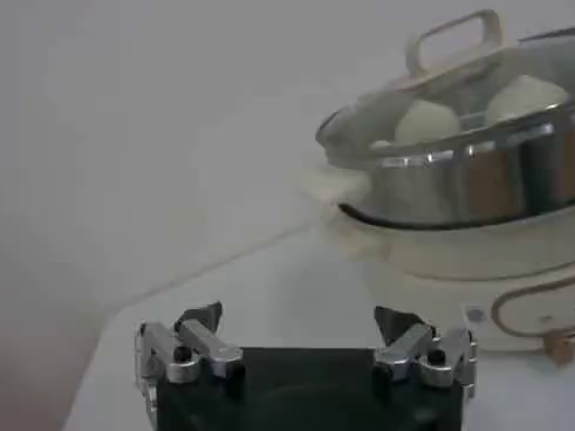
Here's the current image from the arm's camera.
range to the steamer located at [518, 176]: 26.2 cm.
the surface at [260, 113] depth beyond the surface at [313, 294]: 10.3 cm.
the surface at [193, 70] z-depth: 60.6 cm.
